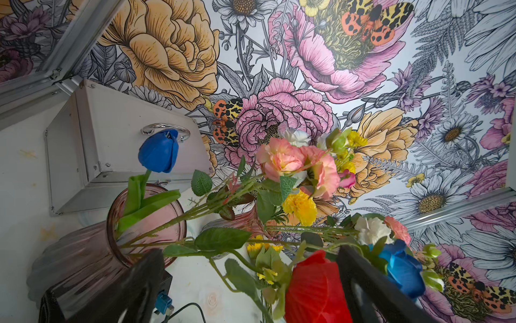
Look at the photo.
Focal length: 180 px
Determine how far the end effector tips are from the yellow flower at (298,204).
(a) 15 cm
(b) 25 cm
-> b
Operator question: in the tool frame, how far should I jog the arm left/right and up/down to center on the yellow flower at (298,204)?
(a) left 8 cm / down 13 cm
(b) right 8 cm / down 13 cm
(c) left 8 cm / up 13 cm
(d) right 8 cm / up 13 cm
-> b
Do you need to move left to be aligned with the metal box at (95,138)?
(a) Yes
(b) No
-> a
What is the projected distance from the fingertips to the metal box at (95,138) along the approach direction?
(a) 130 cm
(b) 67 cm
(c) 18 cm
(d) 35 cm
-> c
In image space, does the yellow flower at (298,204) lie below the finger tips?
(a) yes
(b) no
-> b
